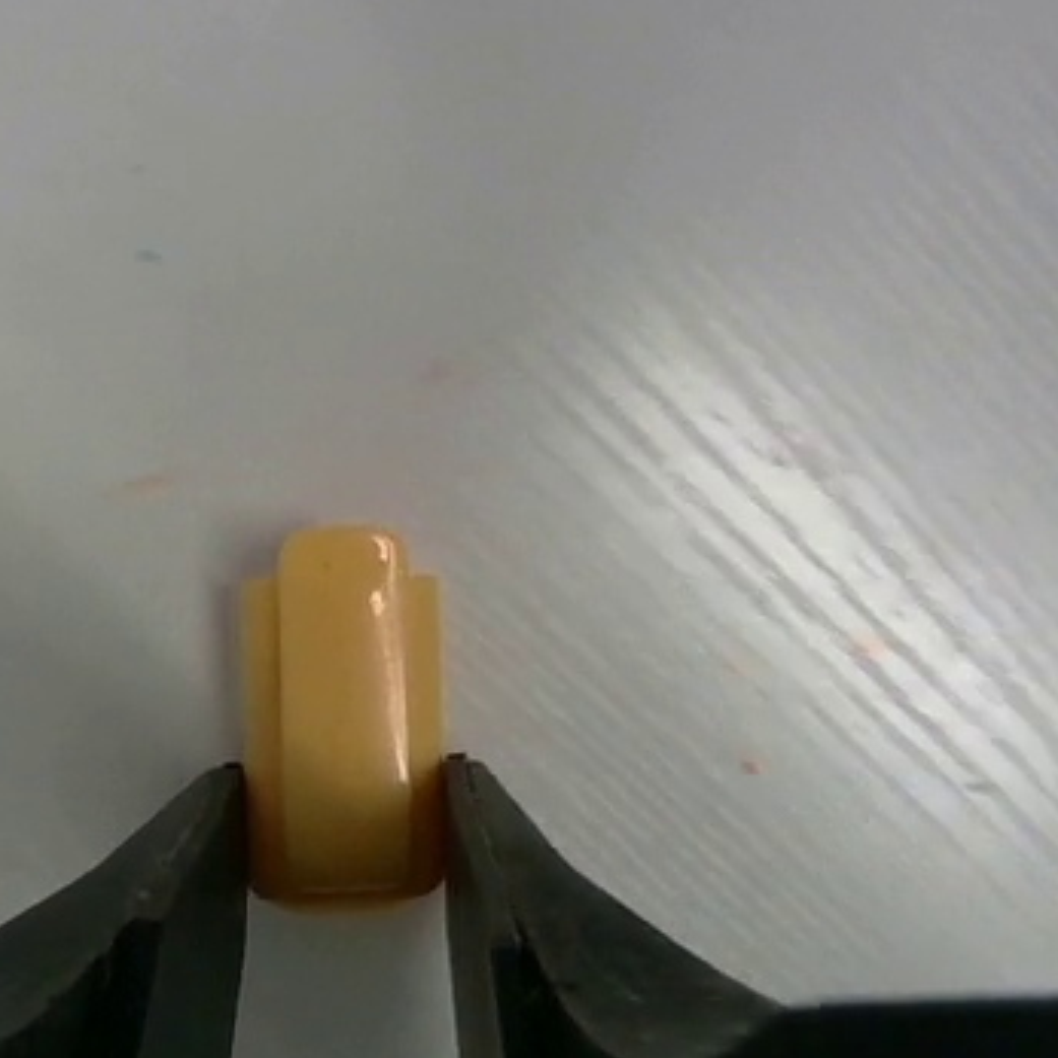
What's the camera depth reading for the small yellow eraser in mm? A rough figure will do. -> 145
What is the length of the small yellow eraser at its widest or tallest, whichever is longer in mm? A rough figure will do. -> 45
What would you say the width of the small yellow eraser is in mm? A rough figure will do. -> 24
